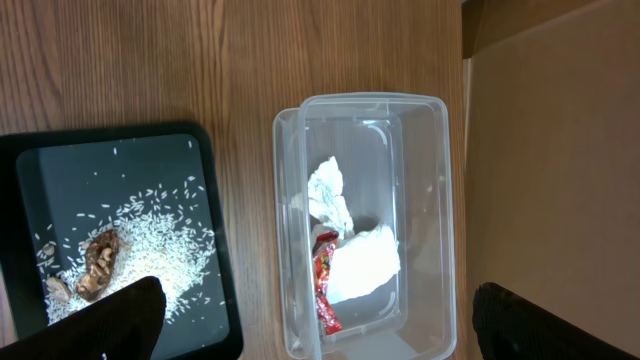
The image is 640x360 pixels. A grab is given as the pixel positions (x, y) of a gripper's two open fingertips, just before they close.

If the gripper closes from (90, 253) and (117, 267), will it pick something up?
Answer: No

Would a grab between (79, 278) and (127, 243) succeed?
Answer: No

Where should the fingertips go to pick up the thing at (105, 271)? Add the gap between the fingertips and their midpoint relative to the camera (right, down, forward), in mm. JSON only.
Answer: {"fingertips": [[94, 311], [118, 230]], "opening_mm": 85, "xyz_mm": [-222, 92, 332]}

